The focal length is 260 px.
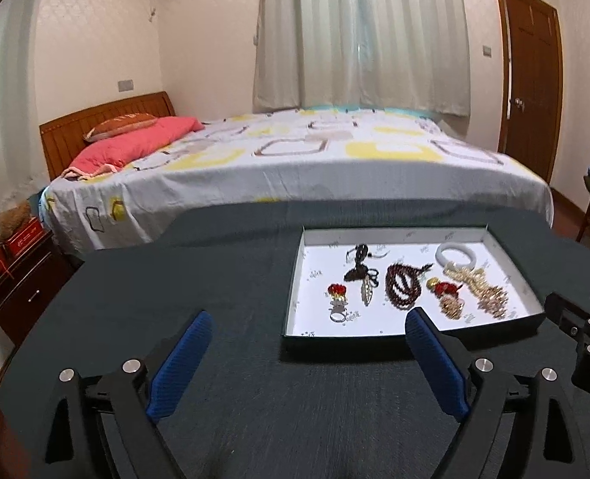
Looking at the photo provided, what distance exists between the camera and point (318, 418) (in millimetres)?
191

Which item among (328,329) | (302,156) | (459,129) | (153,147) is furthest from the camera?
(459,129)

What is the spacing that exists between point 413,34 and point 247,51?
4.082 ft

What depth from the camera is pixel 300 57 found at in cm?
153.5

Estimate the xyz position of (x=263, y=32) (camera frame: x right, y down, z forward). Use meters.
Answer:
(-0.256, -1.518, 1.457)

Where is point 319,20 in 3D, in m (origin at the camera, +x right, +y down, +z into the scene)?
(0.145, -1.534, 1.339)

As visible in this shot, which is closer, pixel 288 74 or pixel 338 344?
pixel 338 344

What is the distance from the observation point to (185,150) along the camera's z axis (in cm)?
96.3

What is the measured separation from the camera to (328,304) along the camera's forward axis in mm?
307

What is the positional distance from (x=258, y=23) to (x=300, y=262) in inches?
79.35

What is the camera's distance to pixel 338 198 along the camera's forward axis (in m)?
0.602

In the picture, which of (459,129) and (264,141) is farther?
(459,129)

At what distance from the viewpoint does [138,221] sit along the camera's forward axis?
73.0cm

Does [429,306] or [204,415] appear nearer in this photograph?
[204,415]

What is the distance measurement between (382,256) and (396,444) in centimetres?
26.7

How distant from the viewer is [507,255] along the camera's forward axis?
0.981ft

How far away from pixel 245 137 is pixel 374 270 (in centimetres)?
88.8

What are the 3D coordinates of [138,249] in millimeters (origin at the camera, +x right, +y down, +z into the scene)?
(-319, 19, 464)

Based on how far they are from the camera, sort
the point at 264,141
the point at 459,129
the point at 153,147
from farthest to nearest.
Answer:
1. the point at 459,129
2. the point at 153,147
3. the point at 264,141

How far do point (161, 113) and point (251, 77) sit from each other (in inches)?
31.88

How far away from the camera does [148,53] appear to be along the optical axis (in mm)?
1498

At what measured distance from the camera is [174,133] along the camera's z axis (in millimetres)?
1289

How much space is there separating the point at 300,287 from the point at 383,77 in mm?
1769
